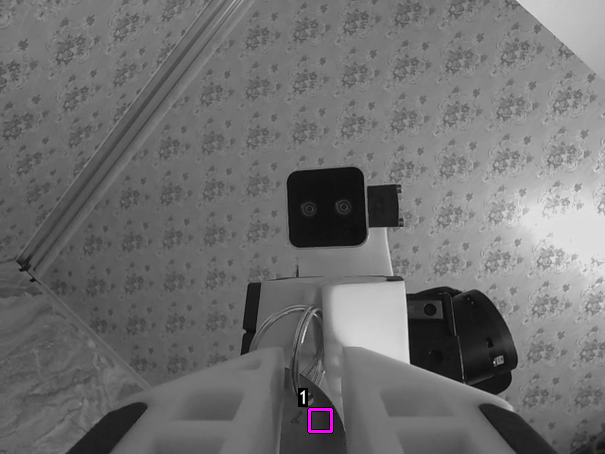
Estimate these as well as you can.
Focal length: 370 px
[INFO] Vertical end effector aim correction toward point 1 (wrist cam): Down.
